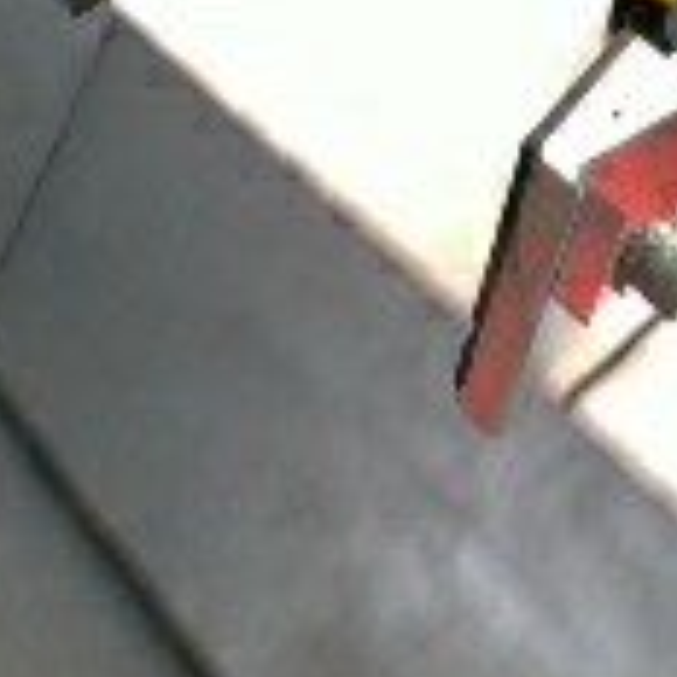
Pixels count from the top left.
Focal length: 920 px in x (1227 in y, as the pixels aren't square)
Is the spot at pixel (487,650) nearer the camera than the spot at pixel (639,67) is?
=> no
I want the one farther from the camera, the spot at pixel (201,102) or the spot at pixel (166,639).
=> the spot at pixel (201,102)
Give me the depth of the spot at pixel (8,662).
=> roughly 345 millimeters
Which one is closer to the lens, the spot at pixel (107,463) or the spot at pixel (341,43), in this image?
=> the spot at pixel (107,463)
